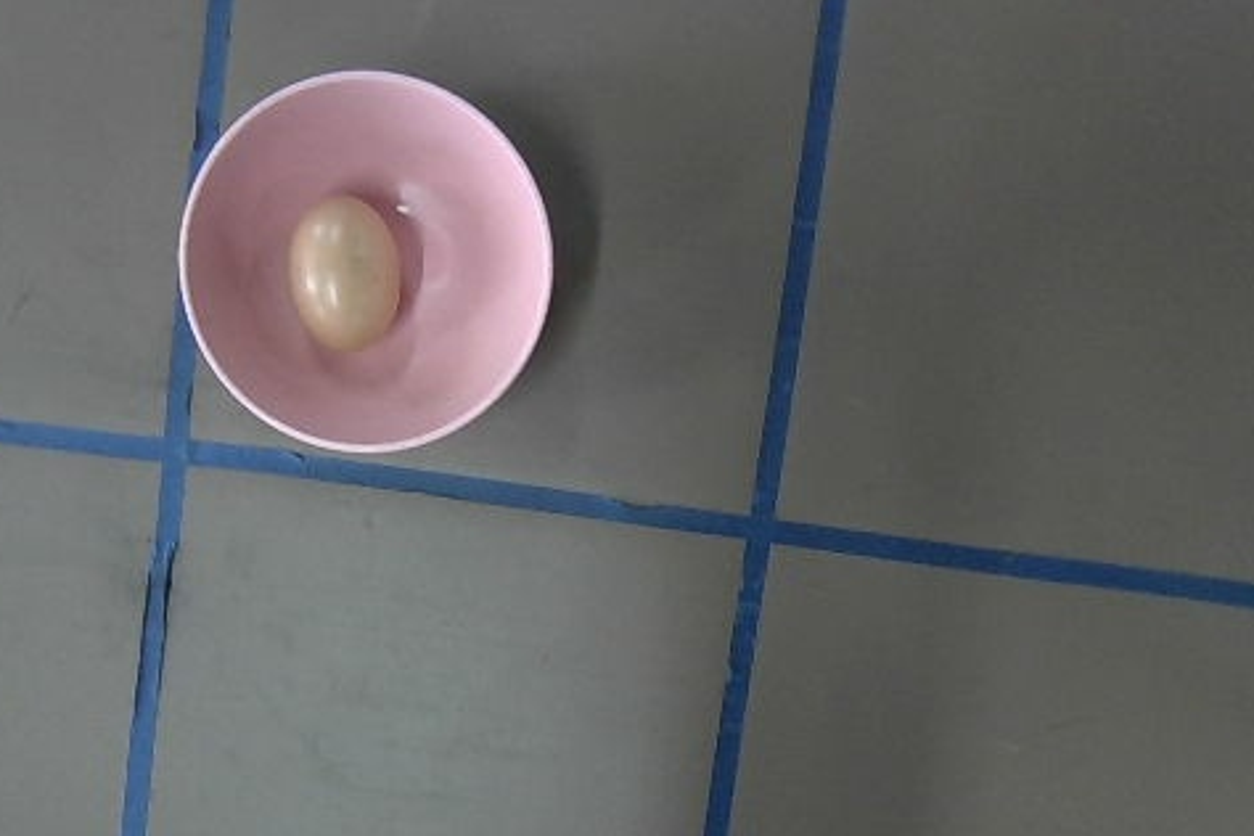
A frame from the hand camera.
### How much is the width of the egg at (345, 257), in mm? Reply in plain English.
For the egg at (345, 257), the width is 42 millimeters.

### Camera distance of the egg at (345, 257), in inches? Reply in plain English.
The camera sees the egg at (345, 257) at a depth of 18.1 inches.

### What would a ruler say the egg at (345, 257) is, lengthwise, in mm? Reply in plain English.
Along its longest axis, the egg at (345, 257) measures 59 millimeters.

